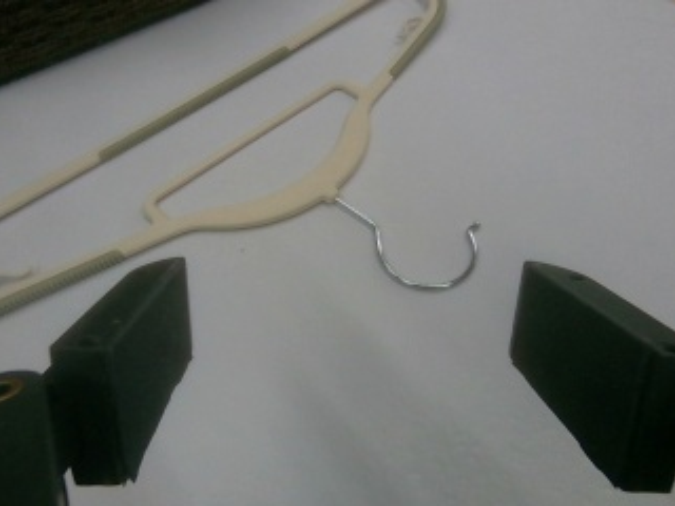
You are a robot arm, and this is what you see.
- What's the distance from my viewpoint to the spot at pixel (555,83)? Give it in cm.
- It's about 29.9 cm away.
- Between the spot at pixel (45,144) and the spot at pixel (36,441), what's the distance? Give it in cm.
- approx 28.2 cm
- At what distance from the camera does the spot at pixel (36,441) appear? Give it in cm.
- Around 5.3 cm.
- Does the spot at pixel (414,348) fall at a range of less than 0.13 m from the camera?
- no
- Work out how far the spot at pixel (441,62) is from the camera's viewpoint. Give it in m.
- Estimated at 0.315 m.
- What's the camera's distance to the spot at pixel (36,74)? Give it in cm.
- 31.8 cm.
